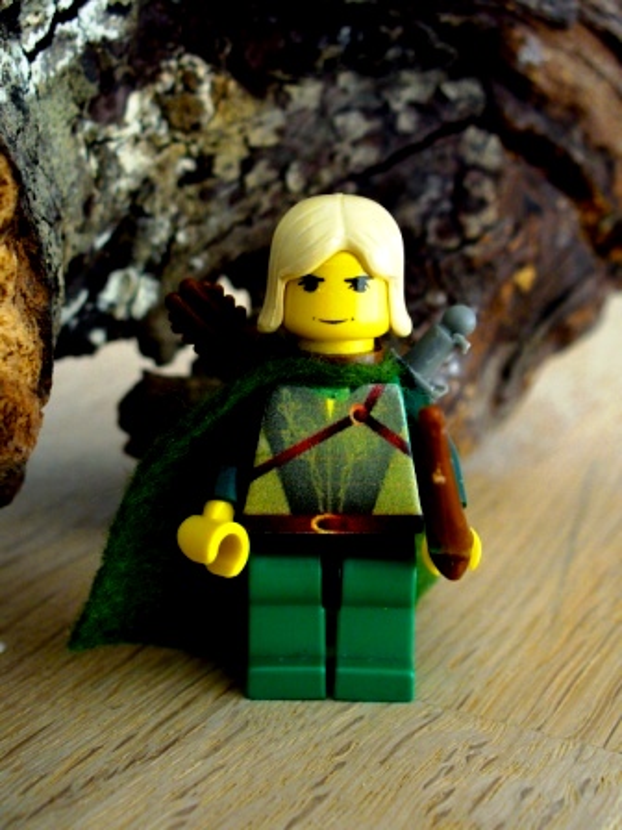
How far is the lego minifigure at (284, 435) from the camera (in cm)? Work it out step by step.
Endpoints: (372, 199), (151, 643)
Actual size: about 4.5 cm
Size in the image = sqrt((372 - 151)^2 + (643 - 199)^2) = 496 px
Focal length: about 1150 px
Distance = focal length * actual size / size in the image = 1150 * 4.5 / 496 = 10.4 cm
